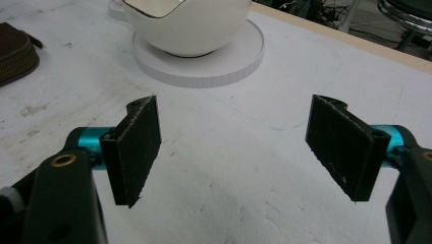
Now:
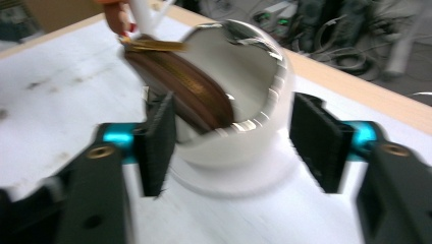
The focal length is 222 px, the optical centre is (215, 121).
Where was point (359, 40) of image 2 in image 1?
hidden
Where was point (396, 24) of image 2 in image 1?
[336, 13]
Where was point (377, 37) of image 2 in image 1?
[321, 24]
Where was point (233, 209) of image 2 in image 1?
[206, 93]
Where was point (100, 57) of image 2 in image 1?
out of view
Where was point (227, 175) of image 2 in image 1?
[199, 67]
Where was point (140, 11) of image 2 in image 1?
out of view
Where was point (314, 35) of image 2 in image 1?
hidden
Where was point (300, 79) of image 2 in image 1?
[256, 14]
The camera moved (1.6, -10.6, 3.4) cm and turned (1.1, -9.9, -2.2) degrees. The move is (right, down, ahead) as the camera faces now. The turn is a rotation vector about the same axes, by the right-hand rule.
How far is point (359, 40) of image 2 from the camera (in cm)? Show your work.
Same point in image 1: hidden, so can't triangulate
Estimated depth ≈ 147.1 cm
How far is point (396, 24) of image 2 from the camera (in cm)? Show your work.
Same point in image 1: (336, 13)
Lens distortion: small
With the camera's turn undone = (336, 13) rotated by (-1.1, 9.9, 2.2) degrees = (395, 11)
Disparity in y = 11 - 24 = -13 px
Pixels from centre = 11 - 121 = -110 px
Depth = (focal length × move down - pixels from centre × move ahead) / disparity = (222 × (-10.6) - (-110) × 3.4) / (-13) = (-2353.2 - (-374)) / (-13) = -1979.2 / (-13) = 152.2 cm
